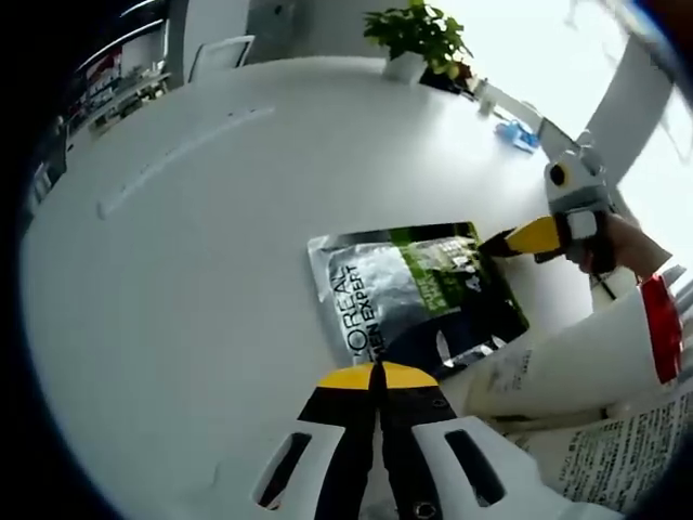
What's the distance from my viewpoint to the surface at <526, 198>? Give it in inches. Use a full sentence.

The surface at <526, 198> is at a depth of 12.0 in.

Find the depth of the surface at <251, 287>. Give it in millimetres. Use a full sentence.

The z-distance from the camera to the surface at <251, 287> is 132 mm.

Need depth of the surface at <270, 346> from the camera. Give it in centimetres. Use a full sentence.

The camera is separated from the surface at <270, 346> by 11.7 cm.

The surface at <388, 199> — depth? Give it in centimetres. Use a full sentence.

In camera coordinates, the surface at <388, 199> has a depth of 20.5 cm.

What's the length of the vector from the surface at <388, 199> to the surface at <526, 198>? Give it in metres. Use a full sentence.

As the crow flies, the surface at <388, 199> to the surface at <526, 198> is 0.270 m.

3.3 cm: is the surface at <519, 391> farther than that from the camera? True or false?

True.

